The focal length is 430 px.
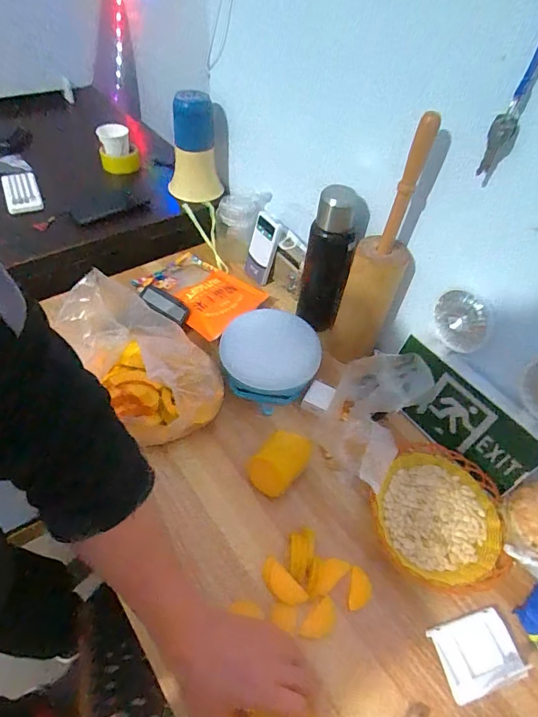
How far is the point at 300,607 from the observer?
0.561 metres

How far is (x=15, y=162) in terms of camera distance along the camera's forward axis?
3.554 feet

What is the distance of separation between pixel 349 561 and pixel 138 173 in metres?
1.024

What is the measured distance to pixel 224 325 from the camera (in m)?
0.830

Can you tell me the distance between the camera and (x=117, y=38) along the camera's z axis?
1.481 m

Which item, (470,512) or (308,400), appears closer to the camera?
(470,512)

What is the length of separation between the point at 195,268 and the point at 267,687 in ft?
2.586

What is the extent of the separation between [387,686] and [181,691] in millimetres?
247

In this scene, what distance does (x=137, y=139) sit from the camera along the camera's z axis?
1333 mm

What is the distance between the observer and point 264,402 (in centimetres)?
76.1

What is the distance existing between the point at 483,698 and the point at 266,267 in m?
0.796

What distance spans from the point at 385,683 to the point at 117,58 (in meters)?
1.942

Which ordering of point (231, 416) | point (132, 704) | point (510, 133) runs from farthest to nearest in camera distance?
point (132, 704), point (231, 416), point (510, 133)

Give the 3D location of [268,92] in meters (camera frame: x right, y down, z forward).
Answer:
(-0.001, -0.523, 0.838)

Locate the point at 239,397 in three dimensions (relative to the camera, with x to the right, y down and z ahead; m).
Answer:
(-0.054, 0.071, 0.766)

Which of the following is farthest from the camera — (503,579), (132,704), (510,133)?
(132,704)

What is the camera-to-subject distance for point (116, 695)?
85.3cm

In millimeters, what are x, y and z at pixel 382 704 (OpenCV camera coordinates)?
(135, 410, 505)

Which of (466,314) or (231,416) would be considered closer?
(466,314)

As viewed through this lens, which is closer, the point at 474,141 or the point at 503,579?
the point at 474,141

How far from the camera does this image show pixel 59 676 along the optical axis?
1.094m

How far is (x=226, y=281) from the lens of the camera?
3.112 ft

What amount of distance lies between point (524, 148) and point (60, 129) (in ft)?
3.915
